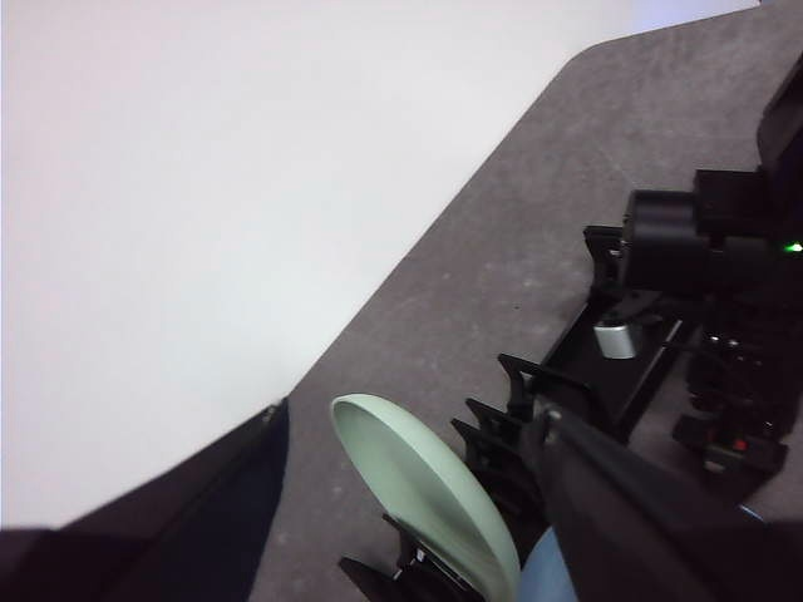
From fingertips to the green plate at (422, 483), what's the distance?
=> Close to 15.6in.
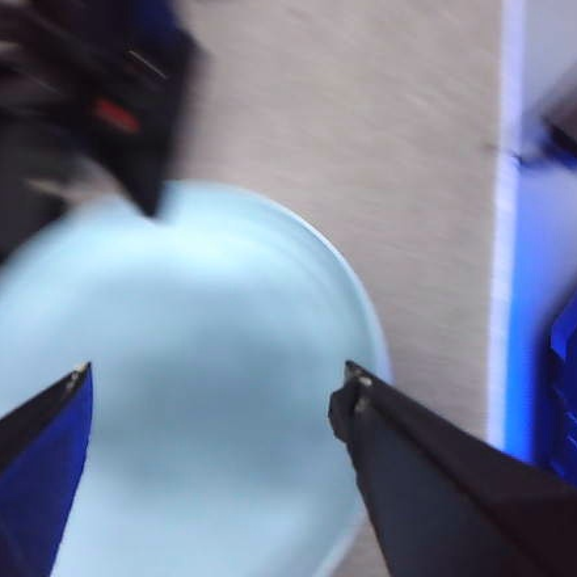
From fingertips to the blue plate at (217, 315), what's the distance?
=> Close to 5.8in.
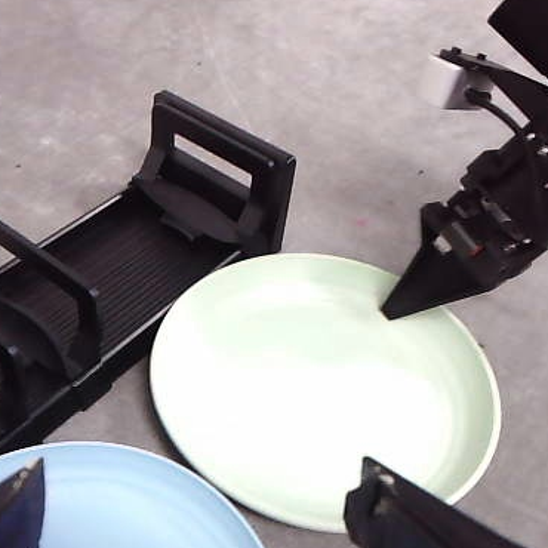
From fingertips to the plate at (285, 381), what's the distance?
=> Close to 11.0in.
